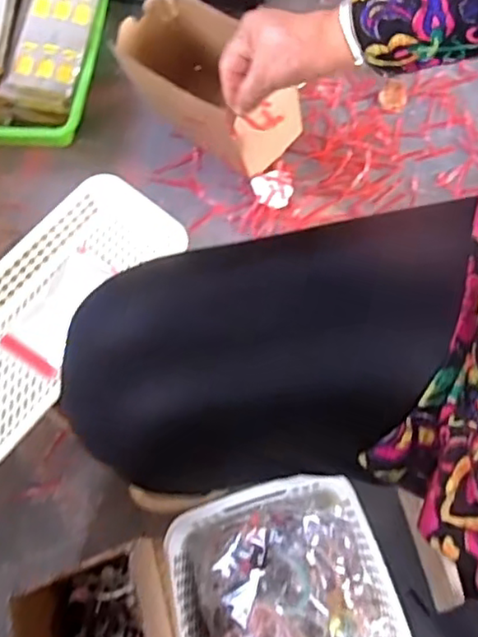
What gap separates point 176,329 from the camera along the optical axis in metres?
0.352

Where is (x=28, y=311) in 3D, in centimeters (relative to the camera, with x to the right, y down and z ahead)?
(-20.4, -1.4, 62.6)

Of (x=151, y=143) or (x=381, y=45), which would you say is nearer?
(x=381, y=45)

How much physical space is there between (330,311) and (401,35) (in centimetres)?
19.4

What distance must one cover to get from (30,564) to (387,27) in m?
0.660

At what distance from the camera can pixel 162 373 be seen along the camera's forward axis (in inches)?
13.59

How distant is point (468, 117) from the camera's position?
87.6 cm

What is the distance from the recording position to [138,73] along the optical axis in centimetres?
71.9

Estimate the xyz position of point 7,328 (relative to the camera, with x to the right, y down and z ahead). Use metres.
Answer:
(-0.220, 0.003, 0.618)

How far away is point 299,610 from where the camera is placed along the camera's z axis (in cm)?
67.0

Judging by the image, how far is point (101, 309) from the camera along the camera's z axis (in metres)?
0.352

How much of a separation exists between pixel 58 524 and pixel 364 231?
54.7cm

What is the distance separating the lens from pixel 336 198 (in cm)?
85.0

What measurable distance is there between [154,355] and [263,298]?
0.224 feet

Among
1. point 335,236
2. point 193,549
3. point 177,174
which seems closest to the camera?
point 335,236

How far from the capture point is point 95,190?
24.40 inches

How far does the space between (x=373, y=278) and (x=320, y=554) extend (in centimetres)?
39.7

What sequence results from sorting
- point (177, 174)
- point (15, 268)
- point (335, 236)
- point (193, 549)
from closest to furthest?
point (335, 236) → point (15, 268) → point (193, 549) → point (177, 174)

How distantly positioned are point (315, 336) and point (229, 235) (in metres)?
0.504

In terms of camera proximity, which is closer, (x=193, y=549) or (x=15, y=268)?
(x=15, y=268)

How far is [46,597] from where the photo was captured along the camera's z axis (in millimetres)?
610

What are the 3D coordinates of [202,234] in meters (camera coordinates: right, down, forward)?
(-0.049, -0.121, 0.851)
